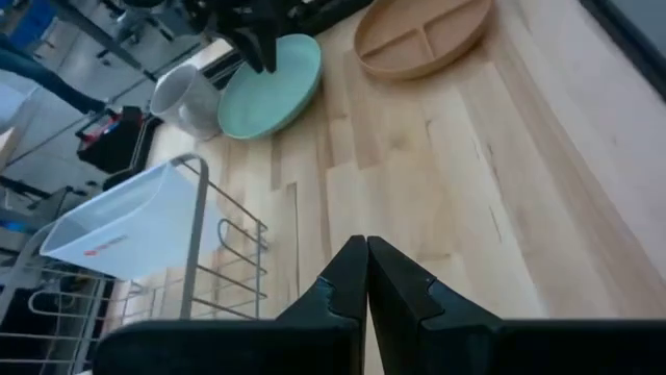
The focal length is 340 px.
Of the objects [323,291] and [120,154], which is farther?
[120,154]

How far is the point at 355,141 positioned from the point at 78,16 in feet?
10.923

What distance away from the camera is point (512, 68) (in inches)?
14.00

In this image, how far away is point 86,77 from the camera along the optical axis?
145.84 inches

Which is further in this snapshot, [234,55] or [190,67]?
[234,55]

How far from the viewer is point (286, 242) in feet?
1.326

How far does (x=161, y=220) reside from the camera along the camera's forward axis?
33.1 centimetres

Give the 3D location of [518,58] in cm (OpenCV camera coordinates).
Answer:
(19.5, -14.1, 35.6)

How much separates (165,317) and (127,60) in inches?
128.01

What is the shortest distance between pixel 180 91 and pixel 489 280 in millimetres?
541

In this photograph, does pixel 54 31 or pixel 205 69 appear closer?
pixel 205 69

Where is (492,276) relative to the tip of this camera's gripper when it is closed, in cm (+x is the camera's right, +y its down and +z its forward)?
(12.1, 5.3, 17.1)

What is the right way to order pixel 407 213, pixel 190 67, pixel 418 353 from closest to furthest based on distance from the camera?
pixel 418 353 → pixel 407 213 → pixel 190 67

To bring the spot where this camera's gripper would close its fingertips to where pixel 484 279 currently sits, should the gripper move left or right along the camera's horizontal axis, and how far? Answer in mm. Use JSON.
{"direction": "right", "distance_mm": 115}

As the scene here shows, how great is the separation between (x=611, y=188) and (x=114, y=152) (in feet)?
8.153

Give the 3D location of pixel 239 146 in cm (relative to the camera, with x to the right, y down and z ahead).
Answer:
(-15.3, -7.1, 53.5)

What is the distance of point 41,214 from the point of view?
2.613m

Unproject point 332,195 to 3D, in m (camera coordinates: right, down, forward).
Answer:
(-0.004, 0.005, 0.401)

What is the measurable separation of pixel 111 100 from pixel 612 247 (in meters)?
3.767

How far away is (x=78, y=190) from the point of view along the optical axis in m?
2.655

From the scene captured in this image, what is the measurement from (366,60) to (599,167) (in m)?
0.297

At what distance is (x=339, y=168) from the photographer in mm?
413

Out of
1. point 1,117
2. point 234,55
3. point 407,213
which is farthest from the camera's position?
point 1,117

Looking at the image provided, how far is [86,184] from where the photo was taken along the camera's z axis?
262.5cm

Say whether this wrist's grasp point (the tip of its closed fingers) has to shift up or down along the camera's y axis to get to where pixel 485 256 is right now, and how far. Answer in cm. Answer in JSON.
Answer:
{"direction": "down", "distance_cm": 3.8}

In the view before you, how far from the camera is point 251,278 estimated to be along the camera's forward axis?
1.329ft

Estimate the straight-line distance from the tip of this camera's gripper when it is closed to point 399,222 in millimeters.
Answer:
241
